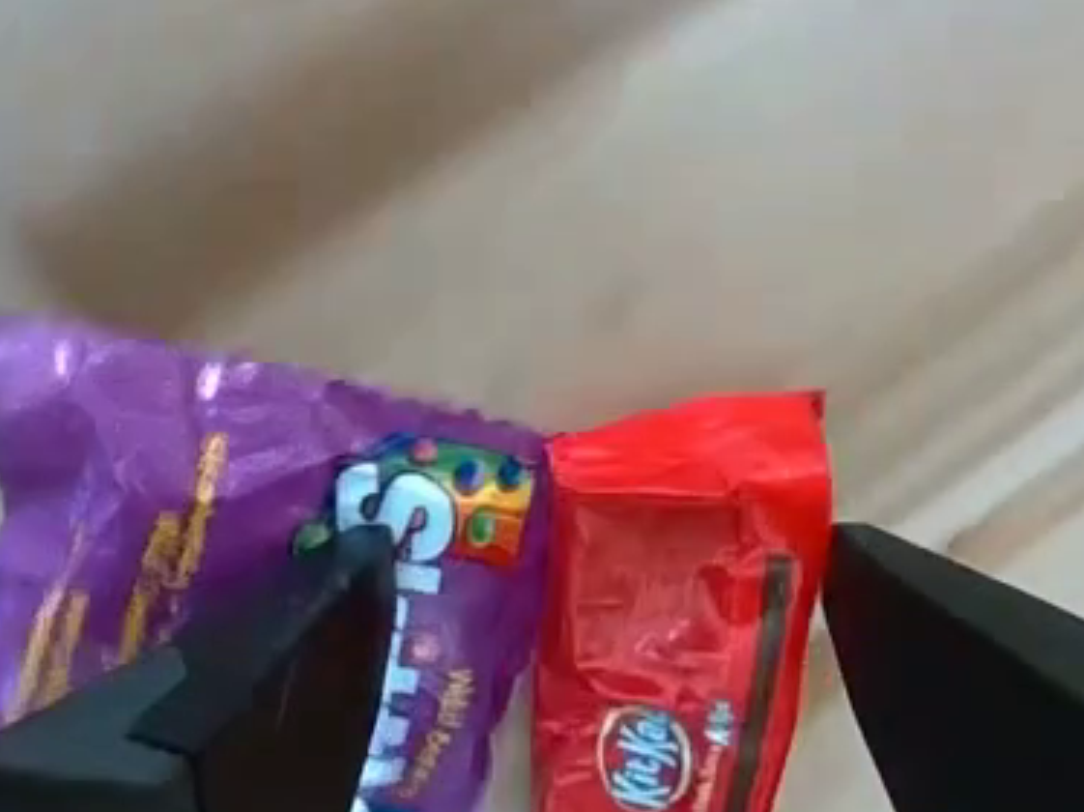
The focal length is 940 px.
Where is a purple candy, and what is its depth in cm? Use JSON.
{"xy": [169, 587], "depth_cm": 10.0}
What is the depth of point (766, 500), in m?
0.103
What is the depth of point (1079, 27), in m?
0.120
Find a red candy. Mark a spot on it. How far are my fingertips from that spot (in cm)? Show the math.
Where the fingertips would meet: pixel (623, 569), depth: about 11.0 cm
Red candy: pixel (673, 659), depth: about 10.5 cm
Forward = object depth - fingertip depth = 10.5 - 11.0 = -0.5 cm
Right of the fingertips: about 0.5 cm
Down from the fingertips: about 0.9 cm
Distance = sqrt(forward^2 + right^2 + down^2) = sqrt((-0.5)^2 + 0.5^2 + 0.9^2) = 1.1 cm
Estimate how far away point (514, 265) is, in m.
0.112
